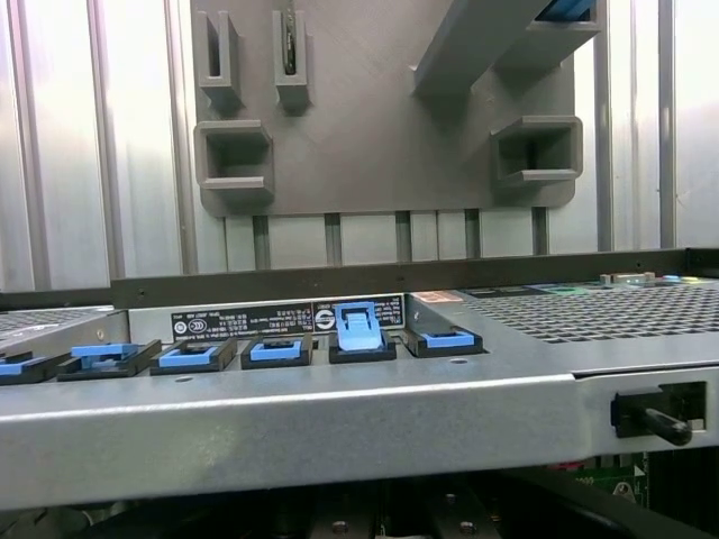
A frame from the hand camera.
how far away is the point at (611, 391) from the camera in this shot 8.5 centimetres
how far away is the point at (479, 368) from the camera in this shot 9.1 centimetres
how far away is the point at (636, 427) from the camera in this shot 8.6 centimetres
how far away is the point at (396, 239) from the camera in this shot 25.2 centimetres
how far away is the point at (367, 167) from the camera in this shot 24.3 centimetres
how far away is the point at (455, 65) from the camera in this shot 20.9 centimetres
